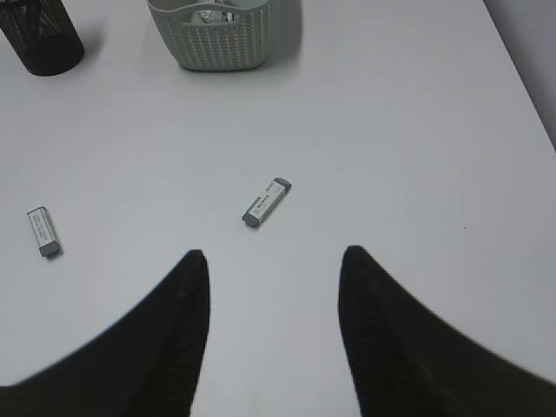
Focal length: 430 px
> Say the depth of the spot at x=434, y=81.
Approximately 50.7 centimeters.
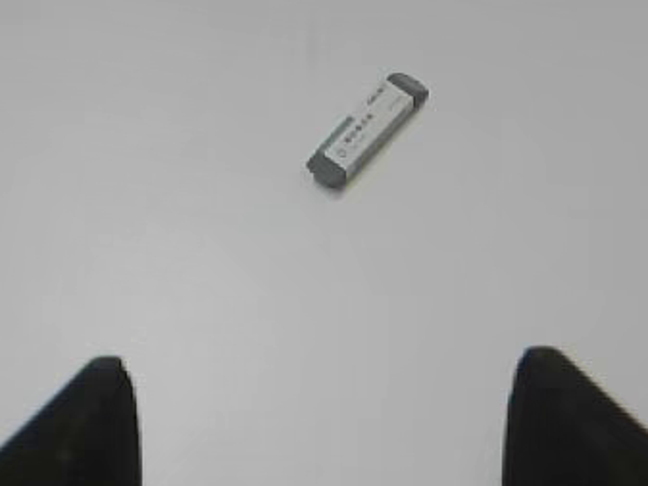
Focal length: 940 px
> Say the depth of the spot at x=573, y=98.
Approximately 39.2 centimeters.
